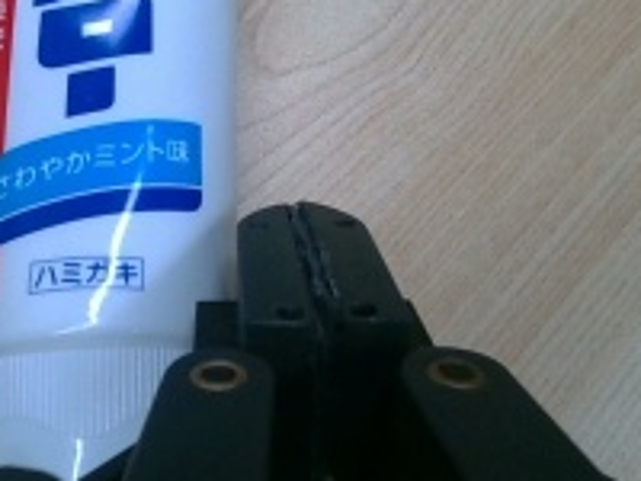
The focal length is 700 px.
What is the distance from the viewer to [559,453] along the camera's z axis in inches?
2.48

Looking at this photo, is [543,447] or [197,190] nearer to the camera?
[543,447]

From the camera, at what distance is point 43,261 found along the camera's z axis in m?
0.087

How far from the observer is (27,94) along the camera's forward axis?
0.095 m

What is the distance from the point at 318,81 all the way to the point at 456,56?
0.030m

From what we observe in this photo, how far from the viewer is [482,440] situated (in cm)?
6.4

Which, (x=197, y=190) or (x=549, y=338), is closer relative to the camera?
(x=197, y=190)

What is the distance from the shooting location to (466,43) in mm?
152

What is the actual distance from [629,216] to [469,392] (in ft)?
0.304

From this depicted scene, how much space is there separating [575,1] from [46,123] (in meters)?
0.120

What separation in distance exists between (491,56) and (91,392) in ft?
0.364

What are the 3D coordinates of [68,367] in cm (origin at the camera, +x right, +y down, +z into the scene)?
(-3.2, 1.6, 8.6)

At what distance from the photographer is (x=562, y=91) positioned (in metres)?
0.153

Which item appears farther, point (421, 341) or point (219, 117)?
point (219, 117)

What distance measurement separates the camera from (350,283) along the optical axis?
0.084 metres

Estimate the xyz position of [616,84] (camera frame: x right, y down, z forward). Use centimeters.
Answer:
(6.2, -3.3, 15.6)

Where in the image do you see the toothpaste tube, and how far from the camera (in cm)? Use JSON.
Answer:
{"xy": [94, 110], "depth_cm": 9.5}

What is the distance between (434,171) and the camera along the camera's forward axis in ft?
0.467
